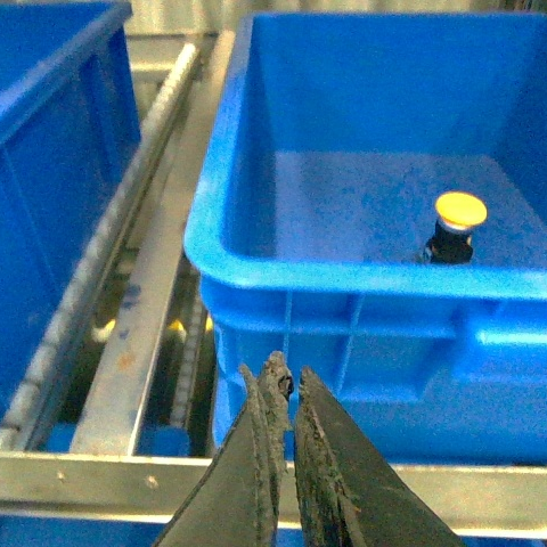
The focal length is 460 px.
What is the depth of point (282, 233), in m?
0.484
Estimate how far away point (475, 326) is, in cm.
17.8
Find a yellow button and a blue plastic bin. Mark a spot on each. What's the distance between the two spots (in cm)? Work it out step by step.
Yellow button: at (459, 210), depth ≈ 36.8 cm
Blue plastic bin: at (449, 361), depth ≈ 19.2 cm
Offset across the image ≈ 12.5 cm
Depth offset = 36.8 - 19.2 = 17.6 cm
Total distance = √(offset across the image² + depth offset²) = √(12.5² + 17.6²) = 21.6 cm
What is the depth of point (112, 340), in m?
0.348
